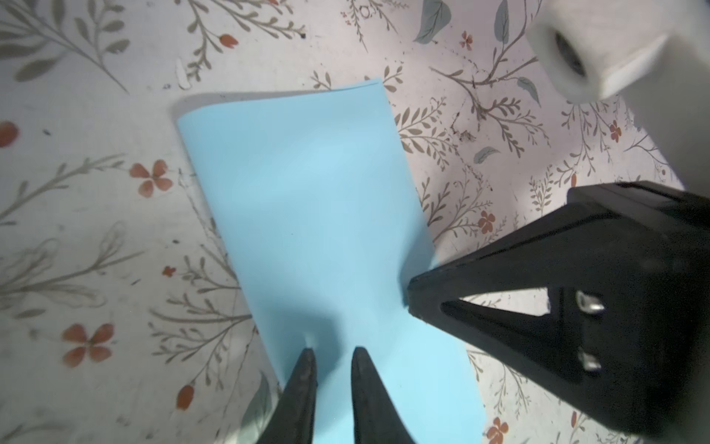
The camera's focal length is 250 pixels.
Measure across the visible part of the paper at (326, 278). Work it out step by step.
Real size ≈ 9.6 cm
Opposite edges: (248, 303), (432, 245)
Size in pixels = √((432 − 248)² + (303 − 245)²) = 193 px
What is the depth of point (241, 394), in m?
0.099
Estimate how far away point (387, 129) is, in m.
0.126
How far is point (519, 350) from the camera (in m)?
0.100
